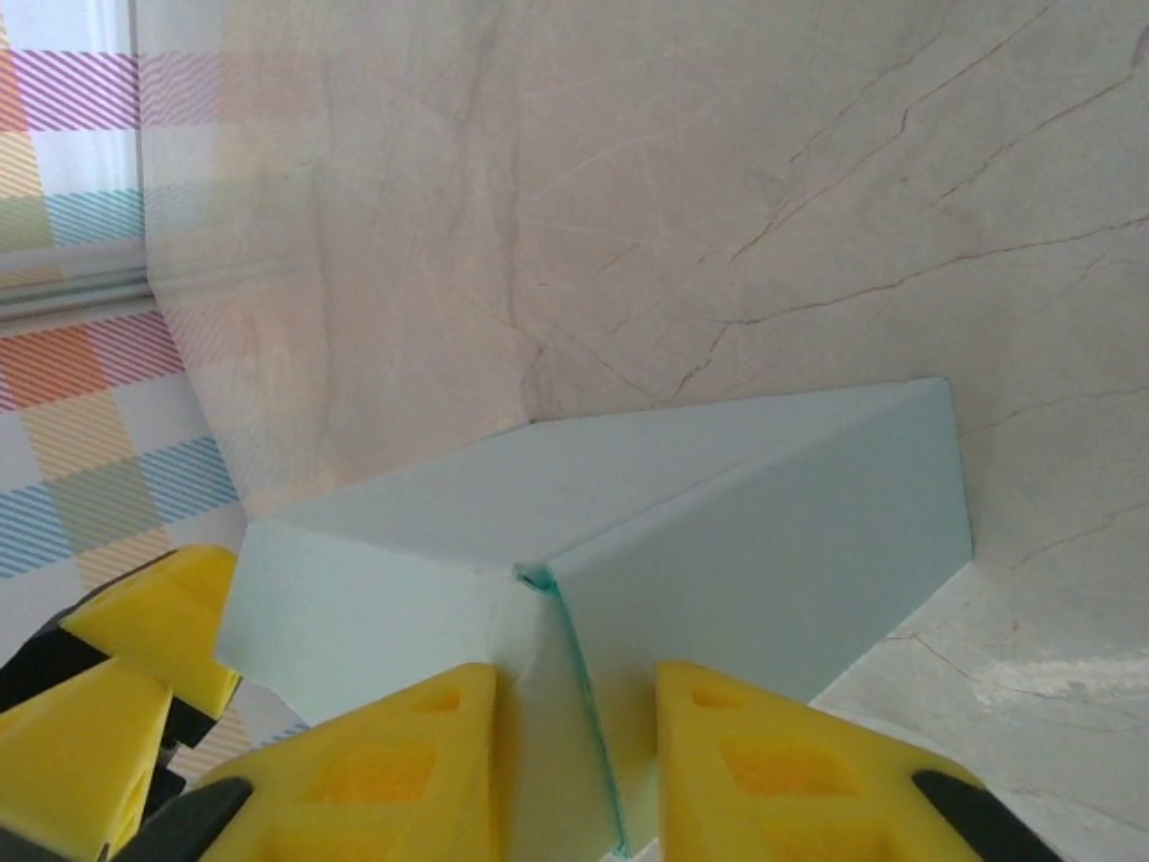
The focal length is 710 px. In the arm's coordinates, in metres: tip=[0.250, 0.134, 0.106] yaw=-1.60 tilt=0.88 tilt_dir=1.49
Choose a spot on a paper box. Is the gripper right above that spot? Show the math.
Paper box: at (751, 539)
Spot straight below the gripper: (577, 699)
Offset right in the picture ≈ 0.000 m
Offset up in the picture ≈ 0.010 m
Picture right, in the arm's axes = (cos(yaw), sin(yaw)) = (cos(-1.60), sin(-1.60)) = (-0.029, -1.000)
Picture up, in the arm's axes = (-sin(yaw), cos(yaw)) = (1.000, -0.029)
Move = offset right × picture right + offset up × picture up = 0.000 × (-0.029, -1.000) + 0.010 × (1.000, -0.029) = (0.010, 0.000) m
New position = tip + move = (0.250, 0.134) + (0.010, 0.000) = (0.260, 0.134) m
Length of the move = √(0.010² + 0.000²) = 0.010 m
Lined up (within 0.02 m)? 0.010 < 0.02, so yes
